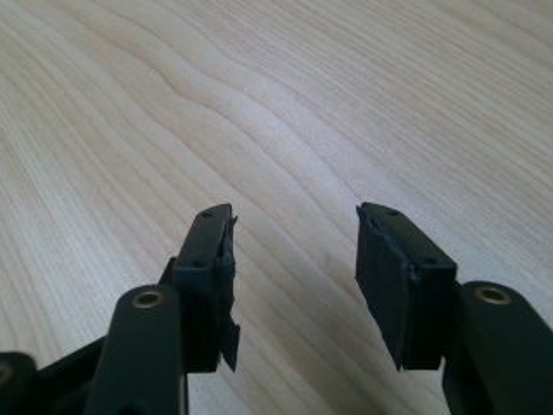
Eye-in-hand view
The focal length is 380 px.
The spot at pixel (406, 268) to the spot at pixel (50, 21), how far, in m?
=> about 0.213 m
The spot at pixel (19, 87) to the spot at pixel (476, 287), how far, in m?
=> about 0.201 m
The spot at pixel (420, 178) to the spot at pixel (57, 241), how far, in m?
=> about 0.136 m
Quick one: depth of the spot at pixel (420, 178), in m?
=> about 0.136 m
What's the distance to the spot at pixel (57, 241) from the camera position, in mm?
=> about 139 mm
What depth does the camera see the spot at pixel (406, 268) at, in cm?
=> about 7.0 cm
